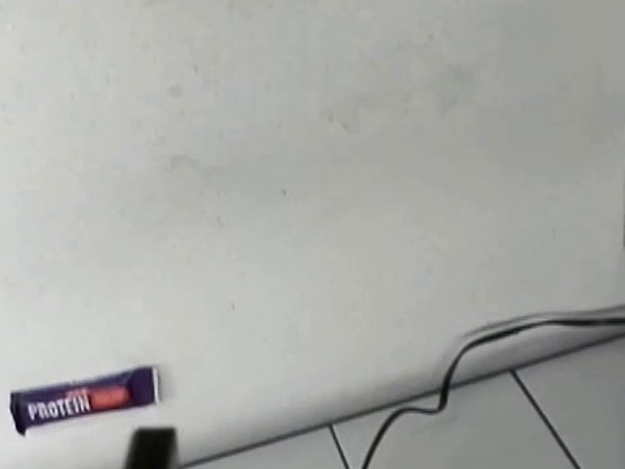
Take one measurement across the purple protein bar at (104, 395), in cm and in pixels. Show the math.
Real size ≈ 14.4 cm
Edge pixels: (12, 414), (159, 384)
Size in pixels = √((159 − 12)² + (414 − 384)²) = 150 px
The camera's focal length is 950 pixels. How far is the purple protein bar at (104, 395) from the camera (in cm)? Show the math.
Depth = focal length × real size ÷ size in pixels = 950 × 14.4 ÷ 150 = 91.2 cm
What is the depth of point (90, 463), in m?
0.982
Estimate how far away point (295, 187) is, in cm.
83.7
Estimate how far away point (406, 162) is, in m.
0.843
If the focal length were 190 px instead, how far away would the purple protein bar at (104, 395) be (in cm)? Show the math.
Depth = focal length × real size ÷ size in pixels = 190 × 14.4 ÷ 150 = 18.2 cm
